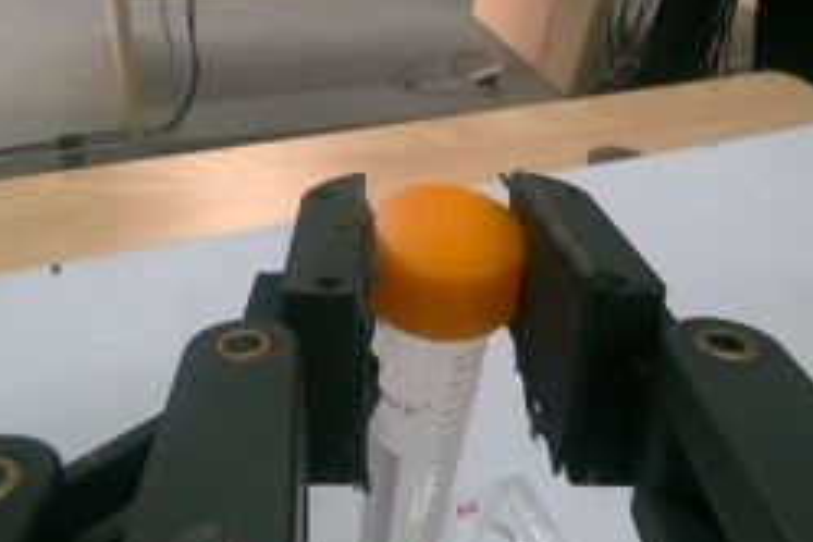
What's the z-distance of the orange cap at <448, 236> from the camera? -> 0.100 metres, roughly.
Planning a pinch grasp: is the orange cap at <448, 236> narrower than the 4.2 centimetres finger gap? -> yes
